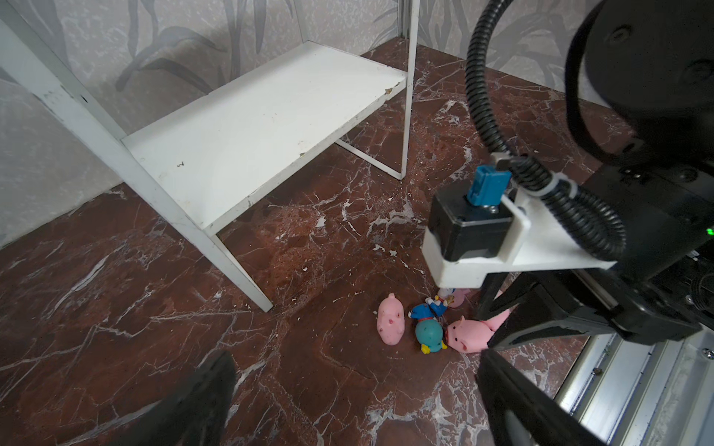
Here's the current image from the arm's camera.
### Tell me: does a rightward step of the gripper take it toward the pink pig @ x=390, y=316?
a. Yes b. No
a. Yes

### Would you say the gripper sits to the left of the teal-capped figurine?
a. Yes b. No
a. Yes

